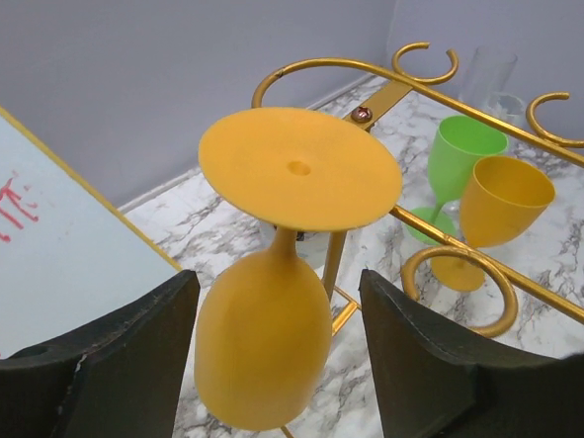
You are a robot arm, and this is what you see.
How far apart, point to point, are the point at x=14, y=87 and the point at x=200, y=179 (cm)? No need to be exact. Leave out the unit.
28
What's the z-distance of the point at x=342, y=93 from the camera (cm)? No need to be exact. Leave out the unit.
84
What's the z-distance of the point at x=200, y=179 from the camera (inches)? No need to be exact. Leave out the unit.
25
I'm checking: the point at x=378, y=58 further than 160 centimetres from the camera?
No.
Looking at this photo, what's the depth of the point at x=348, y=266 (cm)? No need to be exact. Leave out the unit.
53
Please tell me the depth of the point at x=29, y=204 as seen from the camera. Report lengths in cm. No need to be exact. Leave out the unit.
35
